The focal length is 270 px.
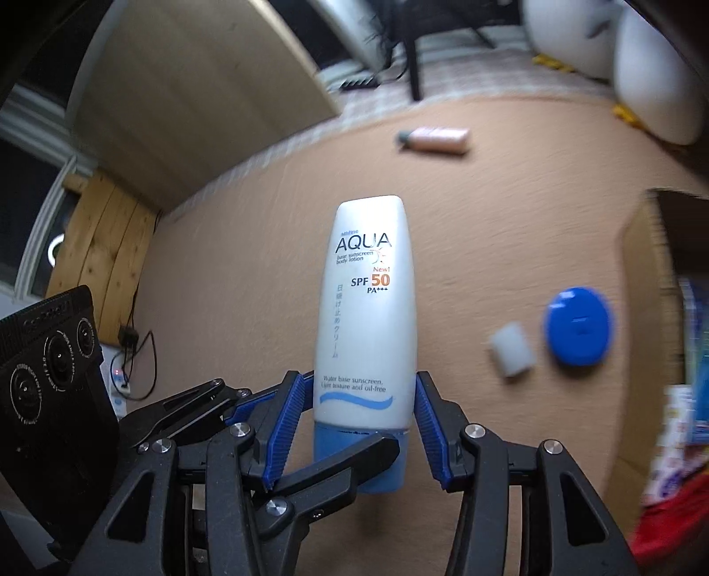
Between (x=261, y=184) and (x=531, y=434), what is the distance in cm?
41.8

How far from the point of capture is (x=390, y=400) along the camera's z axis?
0.105 metres

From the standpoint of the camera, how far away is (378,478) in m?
0.105

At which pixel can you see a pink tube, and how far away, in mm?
(436, 139), 206 mm

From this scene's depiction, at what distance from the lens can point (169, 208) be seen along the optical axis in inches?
22.10

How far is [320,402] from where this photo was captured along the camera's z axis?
113 millimetres

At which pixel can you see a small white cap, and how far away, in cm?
(511, 347), 14.7 cm

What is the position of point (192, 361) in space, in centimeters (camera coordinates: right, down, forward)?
(-22.7, 7.5, 32.8)

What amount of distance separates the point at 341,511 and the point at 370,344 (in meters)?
0.169

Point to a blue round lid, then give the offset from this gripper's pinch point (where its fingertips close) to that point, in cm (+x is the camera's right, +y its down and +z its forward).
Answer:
(578,326), offset (13.4, -2.5, -0.4)

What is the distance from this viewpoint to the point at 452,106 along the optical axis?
0.226 metres

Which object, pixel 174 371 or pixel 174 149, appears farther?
pixel 174 149

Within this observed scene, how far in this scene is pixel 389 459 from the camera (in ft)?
0.302

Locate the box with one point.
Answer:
(637,283)

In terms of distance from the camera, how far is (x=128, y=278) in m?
0.539

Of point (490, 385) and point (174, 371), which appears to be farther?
point (174, 371)

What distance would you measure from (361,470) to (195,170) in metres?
0.587

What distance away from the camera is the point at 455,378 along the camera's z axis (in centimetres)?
17.0

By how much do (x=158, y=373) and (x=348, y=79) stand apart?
0.597 metres

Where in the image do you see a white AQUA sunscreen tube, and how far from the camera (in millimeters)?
(366, 310), 113 millimeters

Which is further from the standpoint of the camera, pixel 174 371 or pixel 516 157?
pixel 174 371

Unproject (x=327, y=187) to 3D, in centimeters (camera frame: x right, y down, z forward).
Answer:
(-3.1, -13.0, 27.7)
